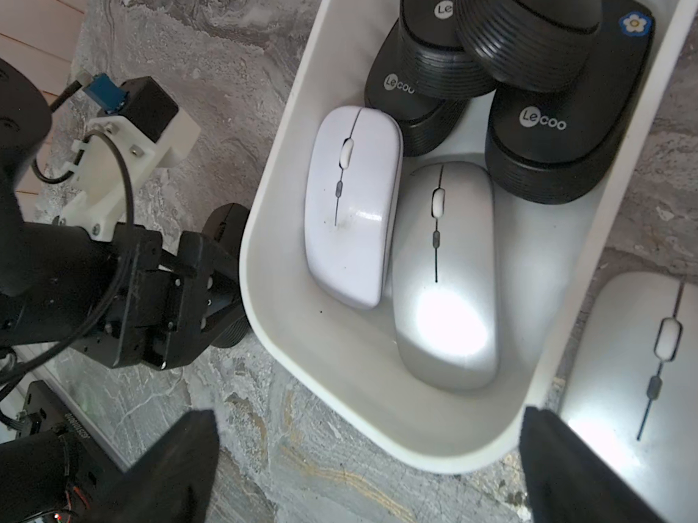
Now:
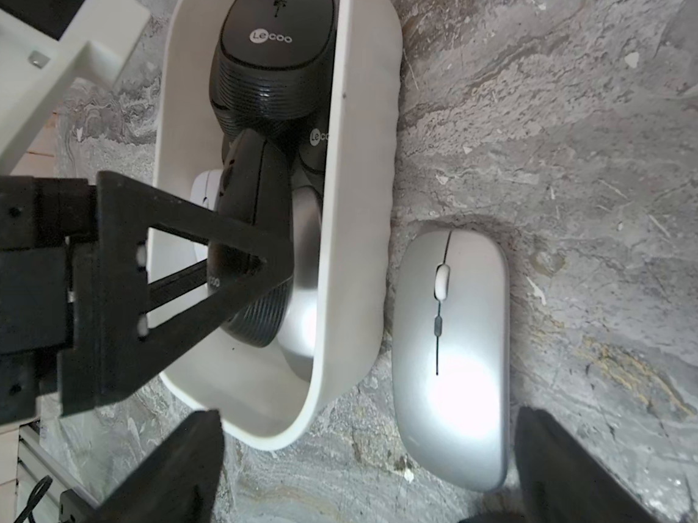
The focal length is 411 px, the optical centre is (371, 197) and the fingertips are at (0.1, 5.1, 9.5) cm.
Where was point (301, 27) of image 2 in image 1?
out of view
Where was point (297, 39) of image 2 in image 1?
out of view
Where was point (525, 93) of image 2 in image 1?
out of view
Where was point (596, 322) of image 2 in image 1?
out of view
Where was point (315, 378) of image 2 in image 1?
[503, 421]
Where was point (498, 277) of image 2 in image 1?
out of view
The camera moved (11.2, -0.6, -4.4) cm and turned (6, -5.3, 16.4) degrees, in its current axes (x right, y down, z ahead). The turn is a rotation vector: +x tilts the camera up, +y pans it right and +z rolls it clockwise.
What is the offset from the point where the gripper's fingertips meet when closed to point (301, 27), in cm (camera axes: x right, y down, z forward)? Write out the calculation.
Match in image 1: out of view, so can't triangulate
Depth by eye ~ 20.8 cm
Right of the camera ~ -3.5 cm
Down from the camera ~ -8.0 cm
Offset = (right, down, depth) - fingertips = (-3.5, -8.0, 20.8) - (0.1, 5.1, 9.5) = (-3.6, -13.1, 11.3) cm
Between the fingers? no
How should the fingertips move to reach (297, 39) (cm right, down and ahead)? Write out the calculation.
Match in image 1: out of view, so can't triangulate
Depth by eye ~ 20.4 cm
Right of the camera ~ -3.7 cm
Down from the camera ~ -7.3 cm
Offset = (right, down, depth) - fingertips = (-3.7, -7.3, 20.4) - (0.1, 5.1, 9.5) = (-3.8, -12.4, 10.9) cm
Between the fingers? no
